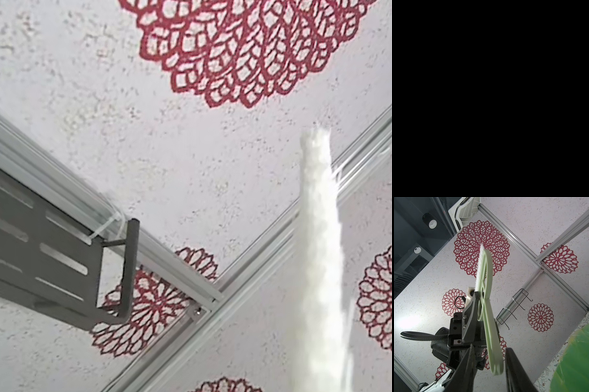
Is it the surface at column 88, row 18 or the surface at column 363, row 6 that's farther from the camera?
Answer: For the surface at column 88, row 18 versus the surface at column 363, row 6, the deeper object is the surface at column 363, row 6.
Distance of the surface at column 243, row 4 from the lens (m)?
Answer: Judging by eye, the surface at column 243, row 4 is 0.575m from the camera.
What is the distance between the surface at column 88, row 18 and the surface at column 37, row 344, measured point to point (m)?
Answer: The distance separating the surface at column 88, row 18 and the surface at column 37, row 344 is roughly 0.418m.
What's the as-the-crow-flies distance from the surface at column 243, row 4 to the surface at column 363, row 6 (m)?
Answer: Between the surface at column 243, row 4 and the surface at column 363, row 6, the distance is 0.190m.
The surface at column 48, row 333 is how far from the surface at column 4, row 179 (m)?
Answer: The segment joining the surface at column 4, row 179 and the surface at column 48, row 333 has a length of 0.282m.
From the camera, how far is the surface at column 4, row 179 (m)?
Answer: The z-distance from the camera to the surface at column 4, row 179 is 0.528m.
